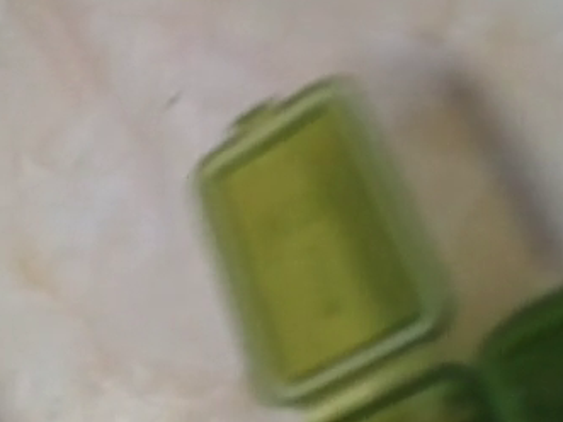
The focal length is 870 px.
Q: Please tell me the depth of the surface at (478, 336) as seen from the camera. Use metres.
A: 0.119 m
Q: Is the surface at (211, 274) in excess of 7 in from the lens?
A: no
